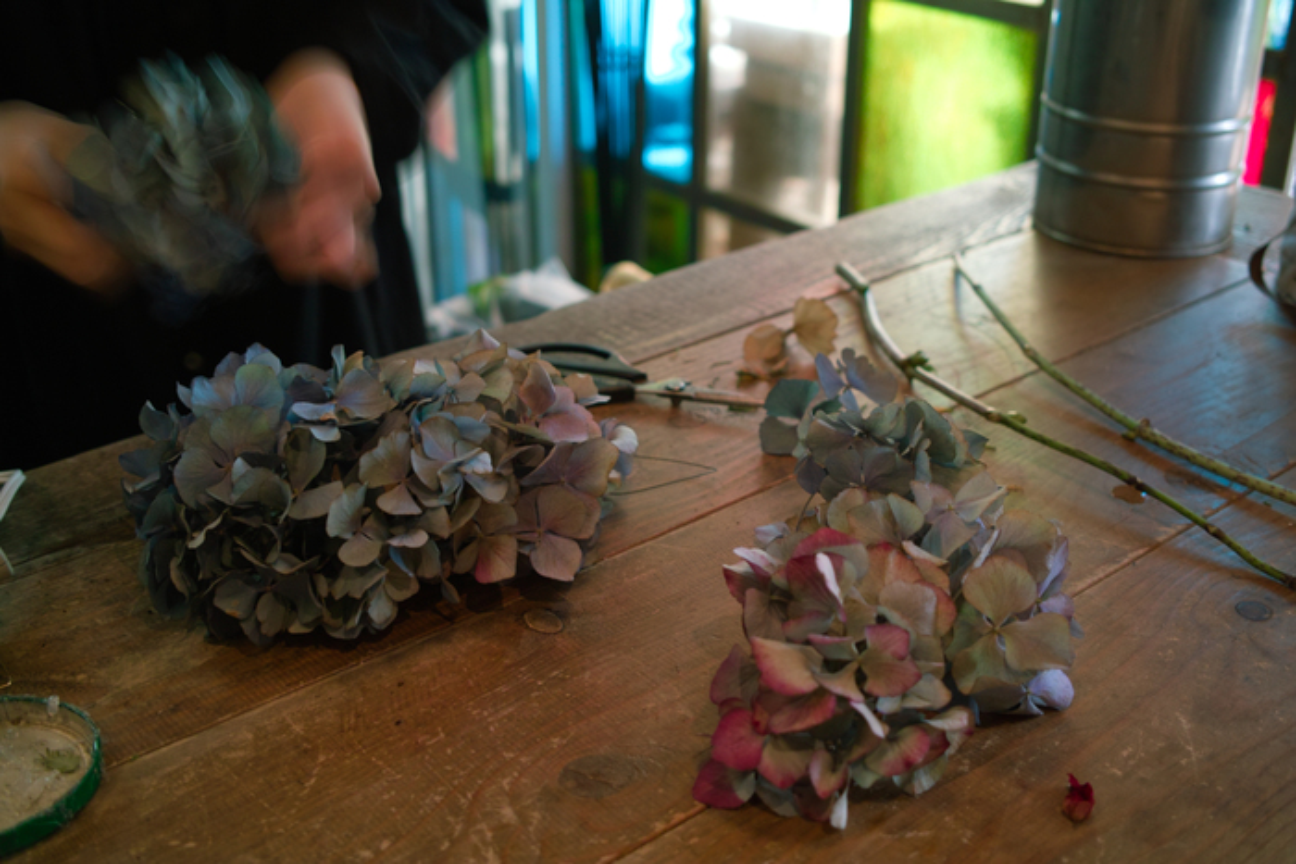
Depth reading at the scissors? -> About 926 mm.
